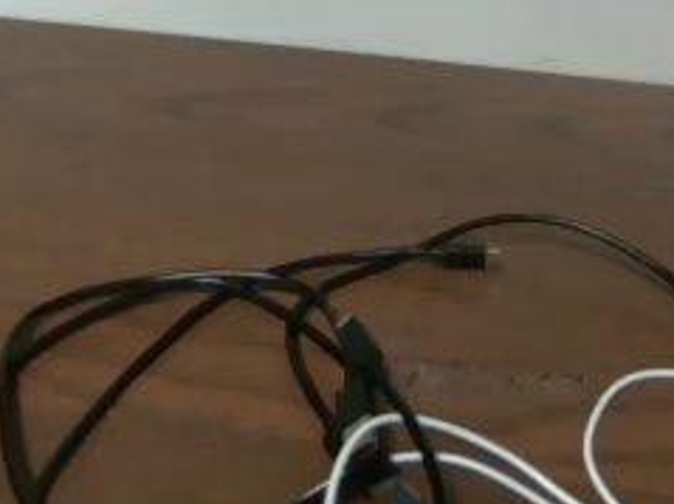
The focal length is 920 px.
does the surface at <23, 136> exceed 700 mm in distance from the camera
no
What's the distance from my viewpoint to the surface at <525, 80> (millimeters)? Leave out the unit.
589
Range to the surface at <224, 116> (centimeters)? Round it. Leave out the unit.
52
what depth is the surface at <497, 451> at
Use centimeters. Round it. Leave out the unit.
33
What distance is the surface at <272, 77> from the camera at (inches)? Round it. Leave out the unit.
22
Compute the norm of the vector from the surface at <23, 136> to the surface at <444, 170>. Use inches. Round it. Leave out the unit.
9
